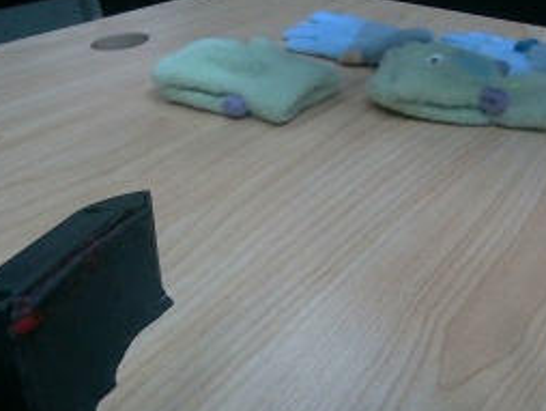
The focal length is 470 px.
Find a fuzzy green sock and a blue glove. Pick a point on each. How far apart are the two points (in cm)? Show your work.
Fuzzy green sock: pixel (233, 78), depth ≈ 29.0 cm
Blue glove: pixel (347, 39), depth ≈ 37.2 cm
Gap across the image ≈ 8.9 cm
Depth gap = 37.2 − 29.0 = 8.2 cm
Total distance = √(gap across the image² + depth gap²) = √(8.9² + 8.2²) = 12.1 cm
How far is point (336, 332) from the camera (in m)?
0.16
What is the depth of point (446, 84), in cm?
26.9
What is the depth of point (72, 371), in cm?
6.7
